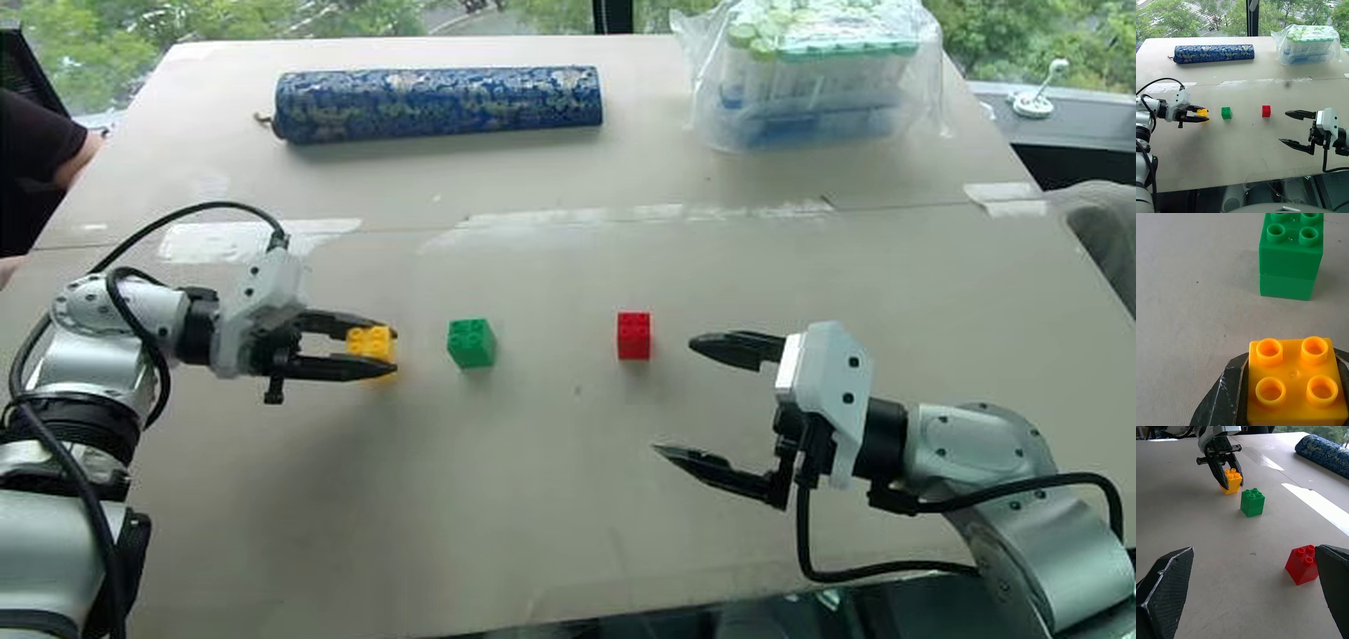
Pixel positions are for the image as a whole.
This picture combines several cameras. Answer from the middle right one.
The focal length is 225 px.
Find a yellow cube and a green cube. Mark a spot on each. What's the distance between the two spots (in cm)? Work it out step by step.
Yellow cube: pixel (1294, 390), depth ~ 7.7 cm
Green cube: pixel (1291, 254), depth ~ 10.8 cm
Difference in the image plane ~ 6.0 cm
Depth difference = 10.8 - 7.7 = 3.1 cm
Total distance = sqrt(difference in the image plane**2 + depth difference**2) = sqrt(6.0**2 + 3.1**2) = 6.8 cm
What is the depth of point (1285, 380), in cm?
8.0
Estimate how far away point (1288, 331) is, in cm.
11.9
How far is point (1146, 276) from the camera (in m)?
0.141
